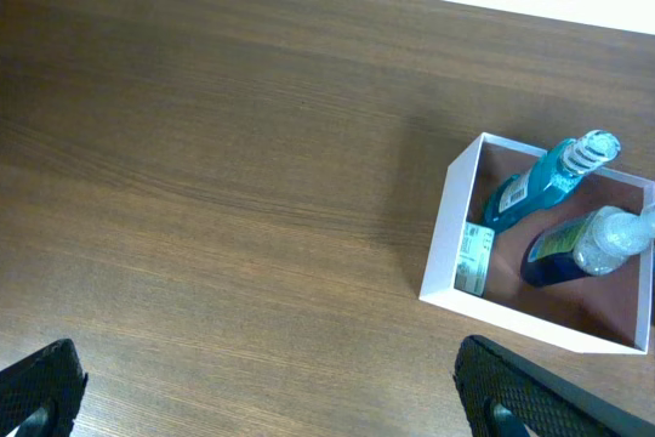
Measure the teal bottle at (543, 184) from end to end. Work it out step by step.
Physical size ≈ 17.5 cm
Edges: (484, 225), (614, 136)
Apparent size = √((614 − 484)² + (225 − 136)²) = 158 px
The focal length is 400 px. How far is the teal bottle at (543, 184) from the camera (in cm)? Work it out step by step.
Depth = focal length × physical size / apparent size = 400 × 17.5 / 158 = 44.3 cm
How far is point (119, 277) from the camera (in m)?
0.490
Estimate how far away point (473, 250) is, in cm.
47.3
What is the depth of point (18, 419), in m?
0.072
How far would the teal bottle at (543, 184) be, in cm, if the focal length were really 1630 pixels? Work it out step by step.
Depth = focal length × physical size / apparent size = 1630 × 17.5 / 158 = 180.5 cm
